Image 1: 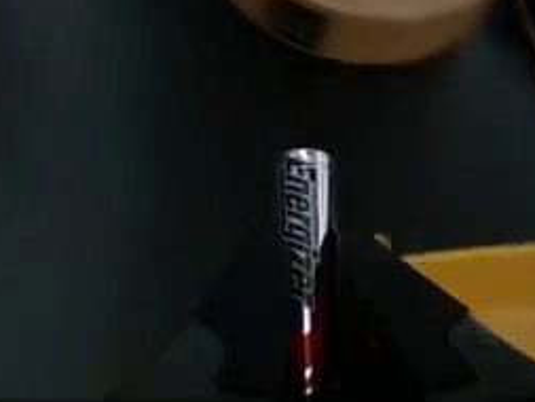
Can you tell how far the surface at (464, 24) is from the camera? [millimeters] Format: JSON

{"estimate_mm": 312}

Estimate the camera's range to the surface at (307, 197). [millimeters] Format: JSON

{"estimate_mm": 112}

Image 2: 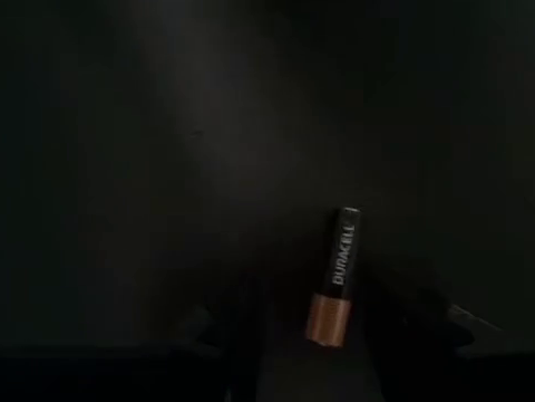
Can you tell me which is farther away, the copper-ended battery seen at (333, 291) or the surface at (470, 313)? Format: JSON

{"estimate": "copper-ended battery seen at (333, 291)"}

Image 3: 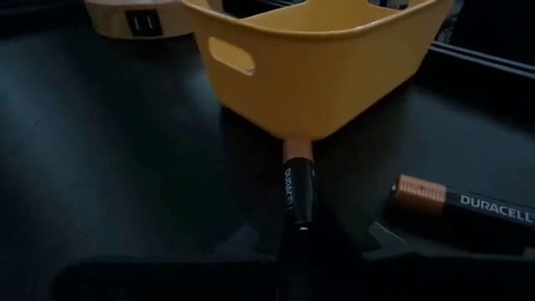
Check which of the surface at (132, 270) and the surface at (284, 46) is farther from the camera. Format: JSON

{"estimate": "surface at (284, 46)"}

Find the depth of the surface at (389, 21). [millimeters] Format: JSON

{"estimate_mm": 117}

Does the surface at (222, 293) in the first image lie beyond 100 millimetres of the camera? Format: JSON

{"estimate": false}

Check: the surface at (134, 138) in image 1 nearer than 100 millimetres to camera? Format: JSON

{"estimate": false}

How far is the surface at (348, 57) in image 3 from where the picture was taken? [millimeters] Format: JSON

{"estimate_mm": 119}

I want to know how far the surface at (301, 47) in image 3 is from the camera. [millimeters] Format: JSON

{"estimate_mm": 116}

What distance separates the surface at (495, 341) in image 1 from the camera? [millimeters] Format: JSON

{"estimate_mm": 72}

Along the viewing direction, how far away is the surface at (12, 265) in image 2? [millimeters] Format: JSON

{"estimate_mm": 156}

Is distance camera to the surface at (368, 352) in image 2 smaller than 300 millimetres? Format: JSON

{"estimate": true}

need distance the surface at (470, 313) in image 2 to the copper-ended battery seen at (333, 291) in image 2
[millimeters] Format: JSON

{"estimate_mm": 75}

